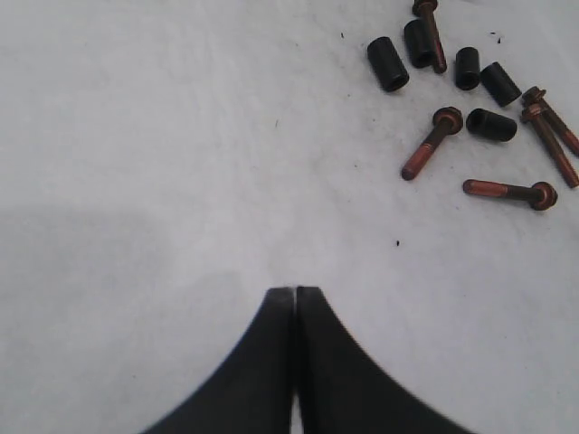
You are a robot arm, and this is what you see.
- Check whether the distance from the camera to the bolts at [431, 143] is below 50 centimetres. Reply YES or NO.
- YES
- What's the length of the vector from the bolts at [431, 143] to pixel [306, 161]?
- 9.2 centimetres
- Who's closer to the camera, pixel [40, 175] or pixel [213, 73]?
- Pixel [40, 175]
